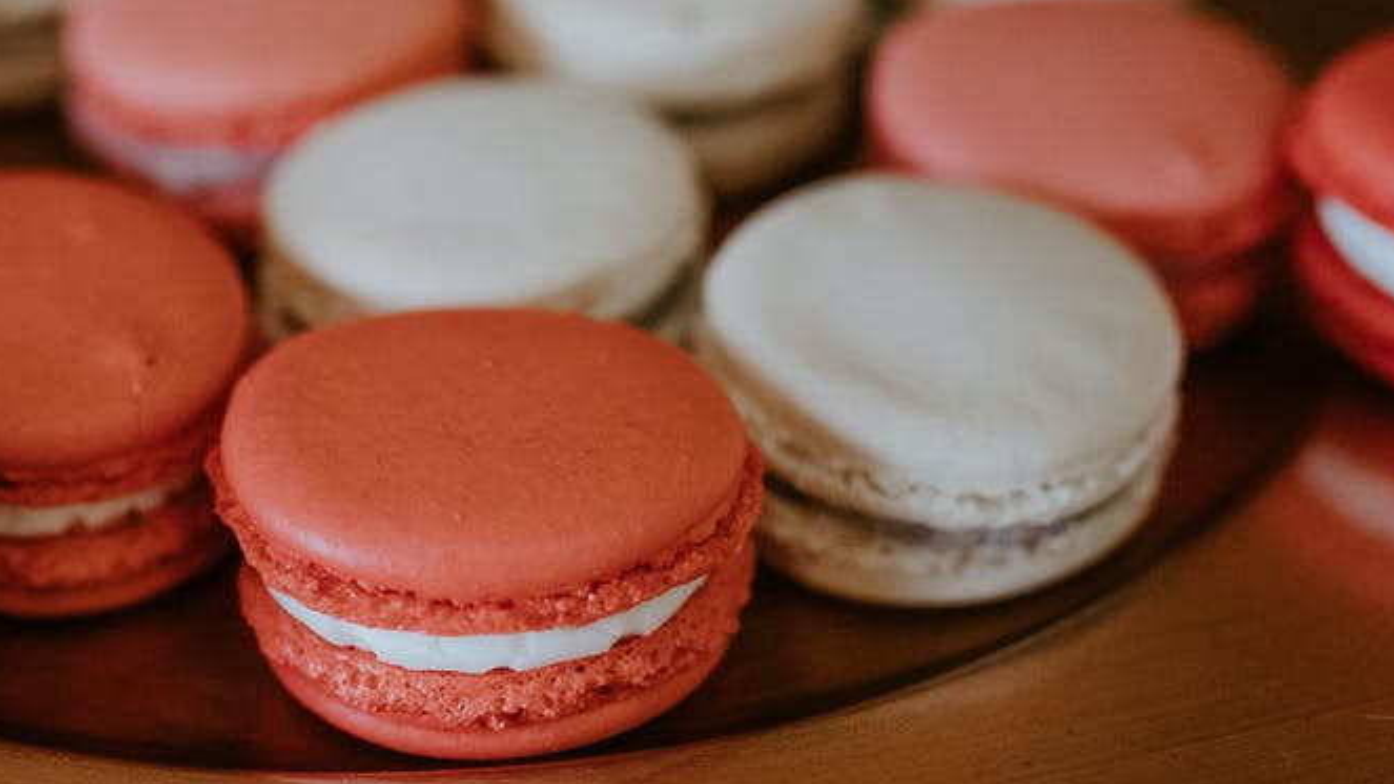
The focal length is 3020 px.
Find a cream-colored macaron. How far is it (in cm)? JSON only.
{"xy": [943, 387], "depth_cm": 25.4}
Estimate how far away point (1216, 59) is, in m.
0.298
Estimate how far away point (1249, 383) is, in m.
0.292
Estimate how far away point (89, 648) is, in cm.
26.2
